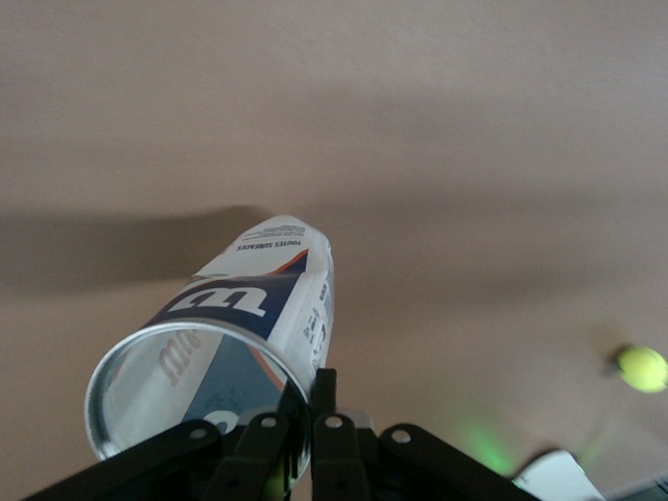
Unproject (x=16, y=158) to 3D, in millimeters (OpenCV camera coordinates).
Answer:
(-217, -66, 272)

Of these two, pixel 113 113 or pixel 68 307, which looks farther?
pixel 68 307

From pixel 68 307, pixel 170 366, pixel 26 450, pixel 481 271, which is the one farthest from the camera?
pixel 481 271

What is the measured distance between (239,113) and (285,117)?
36 mm

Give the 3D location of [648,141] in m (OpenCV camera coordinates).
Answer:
(0.372, -0.136, 0.479)

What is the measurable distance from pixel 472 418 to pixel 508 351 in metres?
0.120

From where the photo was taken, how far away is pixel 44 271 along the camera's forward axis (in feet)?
1.008

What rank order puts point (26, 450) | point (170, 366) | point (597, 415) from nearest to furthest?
point (170, 366)
point (26, 450)
point (597, 415)

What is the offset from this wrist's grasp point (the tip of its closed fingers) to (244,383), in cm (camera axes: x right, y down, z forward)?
(-3.4, 0.0, 3.0)

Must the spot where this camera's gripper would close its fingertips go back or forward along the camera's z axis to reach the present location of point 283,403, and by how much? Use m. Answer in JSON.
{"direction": "back", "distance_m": 0.029}

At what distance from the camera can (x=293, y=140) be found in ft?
1.091

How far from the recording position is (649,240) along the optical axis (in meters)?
0.564

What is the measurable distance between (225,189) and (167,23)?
121 millimetres

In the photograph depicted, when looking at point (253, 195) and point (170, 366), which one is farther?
point (253, 195)

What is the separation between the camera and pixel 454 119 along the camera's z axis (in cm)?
37.6

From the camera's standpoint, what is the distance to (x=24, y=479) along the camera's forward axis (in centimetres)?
37.5

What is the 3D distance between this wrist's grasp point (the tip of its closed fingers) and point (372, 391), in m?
0.348

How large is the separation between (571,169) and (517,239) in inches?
3.84

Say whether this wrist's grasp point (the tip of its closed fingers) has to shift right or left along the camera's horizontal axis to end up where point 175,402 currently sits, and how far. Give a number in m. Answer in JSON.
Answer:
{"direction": "left", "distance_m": 0.063}

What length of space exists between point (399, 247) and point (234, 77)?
0.724ft

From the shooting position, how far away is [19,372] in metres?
0.332

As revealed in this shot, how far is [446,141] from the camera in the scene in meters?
0.383

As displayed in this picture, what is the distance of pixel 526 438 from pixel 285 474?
2.271ft

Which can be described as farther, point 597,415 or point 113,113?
point 597,415

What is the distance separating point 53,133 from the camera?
0.273 metres

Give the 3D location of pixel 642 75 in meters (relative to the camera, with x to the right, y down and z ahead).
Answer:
(0.330, -0.194, 0.434)

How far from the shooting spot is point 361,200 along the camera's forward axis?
37.8 centimetres
